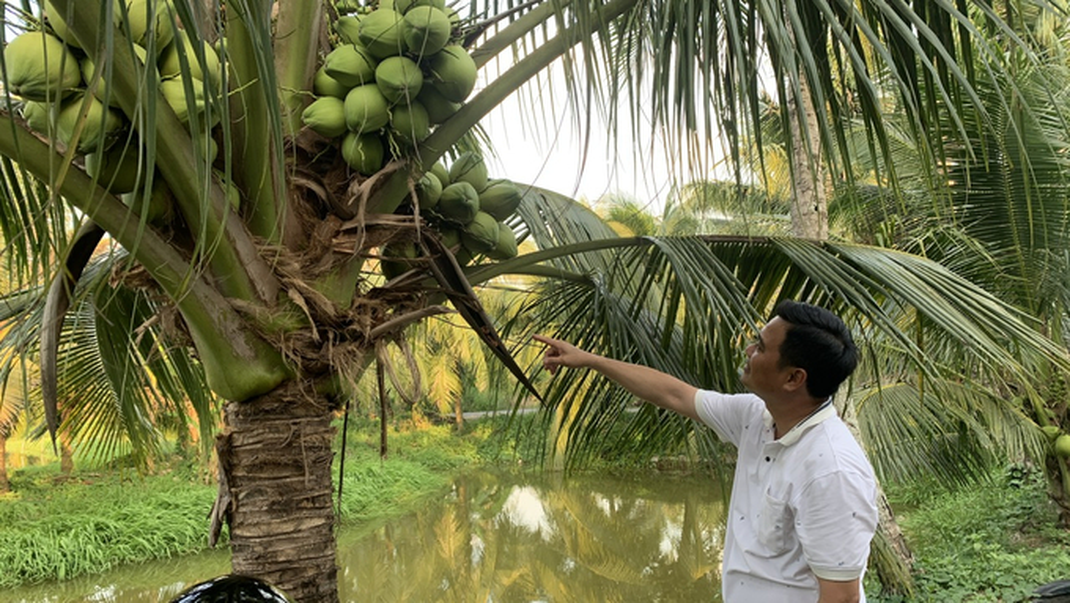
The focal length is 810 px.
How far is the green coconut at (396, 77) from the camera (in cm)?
162.9
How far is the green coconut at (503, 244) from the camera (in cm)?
214.5
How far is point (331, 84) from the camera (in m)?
1.751
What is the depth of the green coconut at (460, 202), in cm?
191.4
